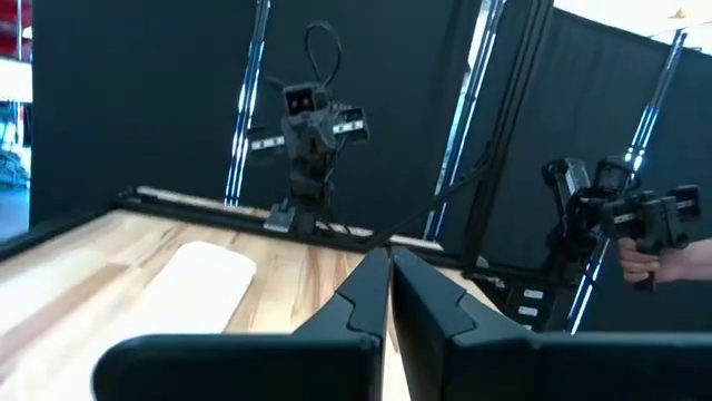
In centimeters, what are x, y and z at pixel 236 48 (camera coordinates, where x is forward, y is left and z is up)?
(138.5, 47.4, 60.4)

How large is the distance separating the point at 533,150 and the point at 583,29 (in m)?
0.503

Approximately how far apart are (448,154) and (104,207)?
1.198m

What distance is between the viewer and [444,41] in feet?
4.567

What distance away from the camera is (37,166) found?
1477 mm

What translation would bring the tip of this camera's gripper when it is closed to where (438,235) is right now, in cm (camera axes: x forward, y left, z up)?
(142.9, -33.0, -11.2)

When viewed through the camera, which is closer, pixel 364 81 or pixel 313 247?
pixel 313 247

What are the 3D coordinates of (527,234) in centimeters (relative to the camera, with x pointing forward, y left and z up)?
(157.2, -73.9, -12.9)

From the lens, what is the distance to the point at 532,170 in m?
1.520

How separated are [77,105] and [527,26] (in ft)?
5.314

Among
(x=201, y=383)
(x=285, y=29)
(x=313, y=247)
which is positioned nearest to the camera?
(x=201, y=383)

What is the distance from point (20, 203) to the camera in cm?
313.7

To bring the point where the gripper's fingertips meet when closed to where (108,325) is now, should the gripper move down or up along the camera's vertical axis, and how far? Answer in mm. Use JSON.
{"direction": "down", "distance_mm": 113}

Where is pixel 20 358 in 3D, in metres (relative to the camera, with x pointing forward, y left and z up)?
(0.324, 0.306, -0.138)

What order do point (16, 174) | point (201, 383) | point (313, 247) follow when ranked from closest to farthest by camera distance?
point (201, 383) < point (313, 247) < point (16, 174)

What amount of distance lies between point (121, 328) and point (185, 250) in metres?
0.231

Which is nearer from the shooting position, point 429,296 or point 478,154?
point 429,296

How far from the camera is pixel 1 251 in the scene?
47.2 cm

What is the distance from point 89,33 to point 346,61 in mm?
983

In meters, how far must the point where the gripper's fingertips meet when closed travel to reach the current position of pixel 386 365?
0.368

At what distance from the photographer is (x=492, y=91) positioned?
1440 mm

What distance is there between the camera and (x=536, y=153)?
1.505 meters

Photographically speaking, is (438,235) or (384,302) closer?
(384,302)

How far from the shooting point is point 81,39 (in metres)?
1.361

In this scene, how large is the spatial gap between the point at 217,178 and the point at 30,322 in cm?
118.4

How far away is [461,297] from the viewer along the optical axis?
72 millimetres

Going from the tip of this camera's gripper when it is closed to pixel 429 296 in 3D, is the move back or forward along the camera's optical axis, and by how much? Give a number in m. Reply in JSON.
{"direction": "back", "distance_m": 0.037}
